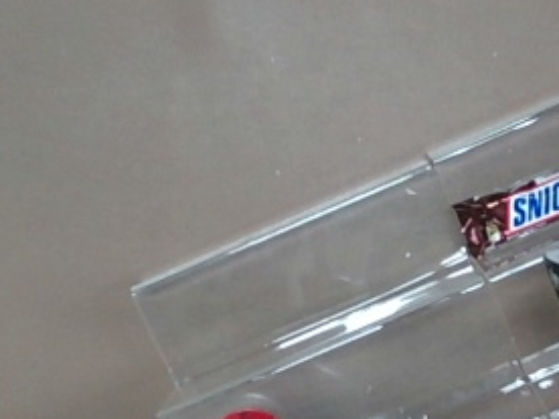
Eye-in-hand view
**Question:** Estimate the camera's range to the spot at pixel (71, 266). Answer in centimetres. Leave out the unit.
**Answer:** 59.3

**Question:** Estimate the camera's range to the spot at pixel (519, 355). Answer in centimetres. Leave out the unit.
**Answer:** 56.2

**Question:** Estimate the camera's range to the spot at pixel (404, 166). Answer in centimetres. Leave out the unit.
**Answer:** 56.4

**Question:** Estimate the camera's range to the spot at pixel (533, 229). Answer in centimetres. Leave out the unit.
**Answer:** 50.6

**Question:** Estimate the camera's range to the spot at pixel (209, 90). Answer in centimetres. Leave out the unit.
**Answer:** 57.7

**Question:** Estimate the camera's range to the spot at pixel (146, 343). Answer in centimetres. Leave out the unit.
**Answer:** 59.1

